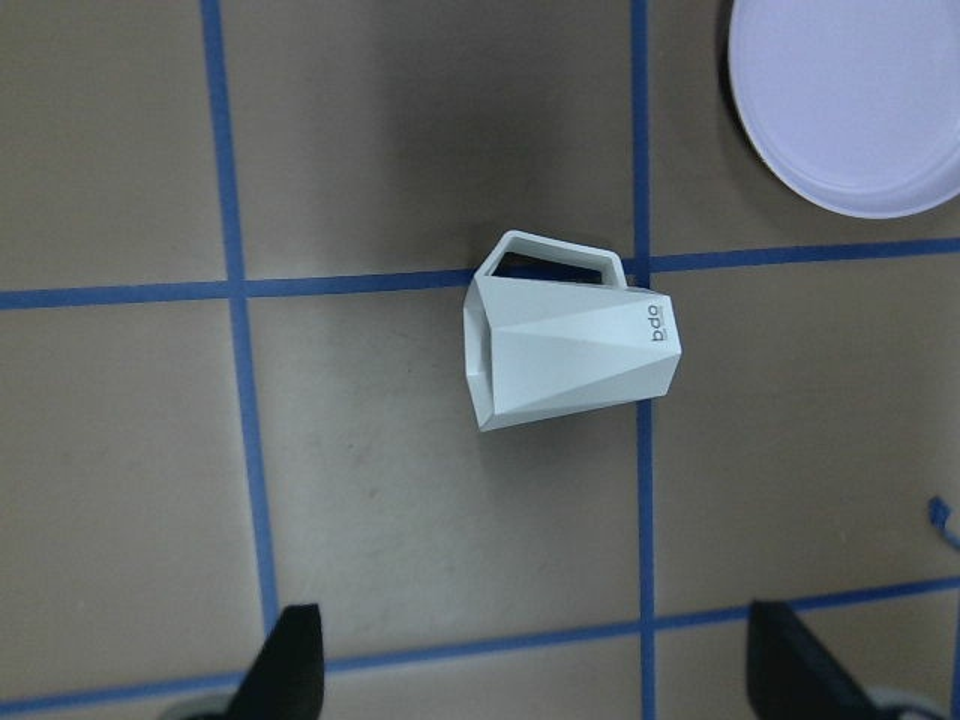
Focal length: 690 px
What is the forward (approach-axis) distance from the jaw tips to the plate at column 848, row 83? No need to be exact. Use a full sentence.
In the gripper's forward direction, the gap from the tips to the plate measures 28 cm.
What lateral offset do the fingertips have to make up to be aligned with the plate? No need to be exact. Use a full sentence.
Seen from the wrist camera, the plate is offset from the fingertips by 21 cm to the right.
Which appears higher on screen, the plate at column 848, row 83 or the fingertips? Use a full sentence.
In the picture, the plate at column 848, row 83 appears higher than the fingertips.
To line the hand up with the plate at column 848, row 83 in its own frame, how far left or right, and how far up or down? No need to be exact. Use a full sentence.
The gripper should go 21 cm to the right and 20 cm up.
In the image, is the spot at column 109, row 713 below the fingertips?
Yes.
